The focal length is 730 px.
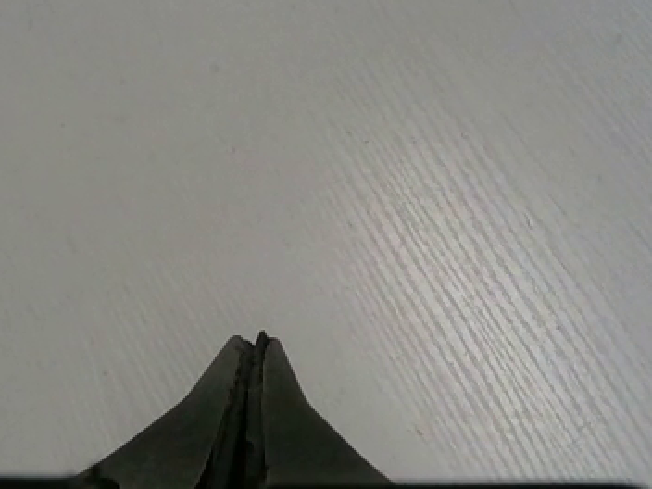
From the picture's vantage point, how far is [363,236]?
0.30 m

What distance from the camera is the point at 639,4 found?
31.6cm

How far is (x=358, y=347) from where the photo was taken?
29.4cm

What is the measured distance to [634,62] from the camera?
1.019 feet

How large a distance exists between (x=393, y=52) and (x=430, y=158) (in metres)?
0.05

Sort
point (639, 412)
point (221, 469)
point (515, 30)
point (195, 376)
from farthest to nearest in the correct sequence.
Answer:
point (515, 30) > point (195, 376) > point (639, 412) > point (221, 469)

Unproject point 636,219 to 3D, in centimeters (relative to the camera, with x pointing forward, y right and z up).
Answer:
(29.5, 12.3, 1.0)

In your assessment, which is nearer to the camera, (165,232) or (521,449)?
(521,449)

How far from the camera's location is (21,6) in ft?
1.16

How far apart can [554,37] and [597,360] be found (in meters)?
0.14

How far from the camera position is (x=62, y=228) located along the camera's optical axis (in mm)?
322

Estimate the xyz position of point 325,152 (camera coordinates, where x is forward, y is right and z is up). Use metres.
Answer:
(0.316, -0.001, 0.039)

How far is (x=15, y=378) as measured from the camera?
30.7cm

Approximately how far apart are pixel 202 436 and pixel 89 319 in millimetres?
236

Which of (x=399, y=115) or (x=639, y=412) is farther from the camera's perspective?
(x=399, y=115)

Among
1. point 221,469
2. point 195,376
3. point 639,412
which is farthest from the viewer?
point 195,376

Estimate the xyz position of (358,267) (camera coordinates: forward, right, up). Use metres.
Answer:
(0.303, 0.013, -0.010)

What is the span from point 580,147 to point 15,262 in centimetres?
24.9

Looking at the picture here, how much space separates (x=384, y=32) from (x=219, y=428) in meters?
0.26

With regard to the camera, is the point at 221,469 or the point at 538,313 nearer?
the point at 221,469

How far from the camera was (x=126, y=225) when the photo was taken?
319mm

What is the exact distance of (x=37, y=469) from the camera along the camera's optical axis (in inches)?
11.67

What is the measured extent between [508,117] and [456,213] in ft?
0.15
